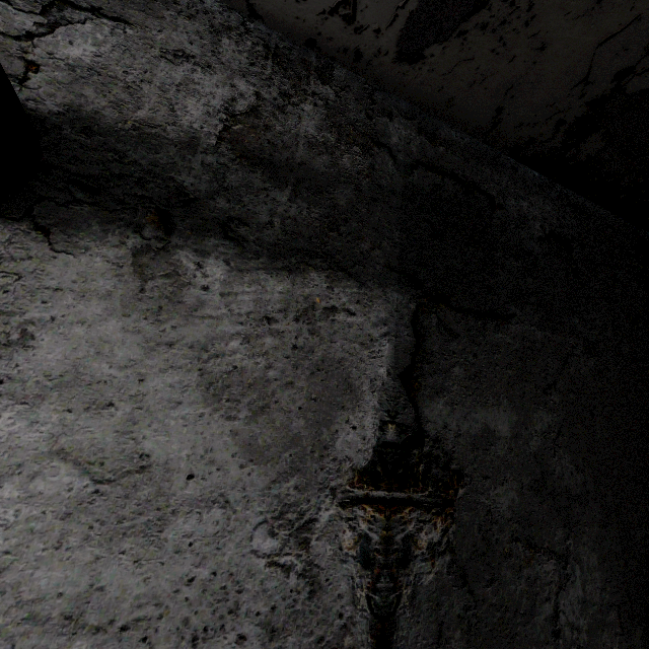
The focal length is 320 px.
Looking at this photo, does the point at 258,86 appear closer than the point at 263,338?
No

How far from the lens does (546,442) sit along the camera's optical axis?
236 centimetres

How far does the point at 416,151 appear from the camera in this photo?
2658mm

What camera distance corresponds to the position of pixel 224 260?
5.85ft

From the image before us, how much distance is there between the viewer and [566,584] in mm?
2096

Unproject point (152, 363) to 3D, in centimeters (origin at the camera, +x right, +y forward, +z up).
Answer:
(-80, 152, -18)

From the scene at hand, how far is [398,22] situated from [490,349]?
2404 millimetres

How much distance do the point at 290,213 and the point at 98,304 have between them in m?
1.15

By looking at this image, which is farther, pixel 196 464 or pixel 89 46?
pixel 89 46

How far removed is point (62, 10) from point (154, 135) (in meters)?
0.85

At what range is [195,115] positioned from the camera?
1.95m

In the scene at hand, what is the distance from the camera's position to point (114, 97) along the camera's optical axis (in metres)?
1.78

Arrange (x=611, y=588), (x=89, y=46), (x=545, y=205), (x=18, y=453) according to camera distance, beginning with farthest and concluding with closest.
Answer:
1. (x=545, y=205)
2. (x=611, y=588)
3. (x=89, y=46)
4. (x=18, y=453)

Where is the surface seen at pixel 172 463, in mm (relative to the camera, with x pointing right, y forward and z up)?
(-674, 1443, -620)

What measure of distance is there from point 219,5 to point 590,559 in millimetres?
4605

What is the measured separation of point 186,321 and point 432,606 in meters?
1.97

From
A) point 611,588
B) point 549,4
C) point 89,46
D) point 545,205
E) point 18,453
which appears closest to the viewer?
point 18,453

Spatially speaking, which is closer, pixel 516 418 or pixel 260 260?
pixel 260 260

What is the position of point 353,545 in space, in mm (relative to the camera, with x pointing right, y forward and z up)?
(147, 1650, -1122)

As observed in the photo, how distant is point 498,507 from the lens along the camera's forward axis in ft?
6.73

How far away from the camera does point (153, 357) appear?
1.52 meters

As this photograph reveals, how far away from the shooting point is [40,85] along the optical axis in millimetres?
1650

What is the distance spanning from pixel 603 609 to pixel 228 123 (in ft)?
13.1
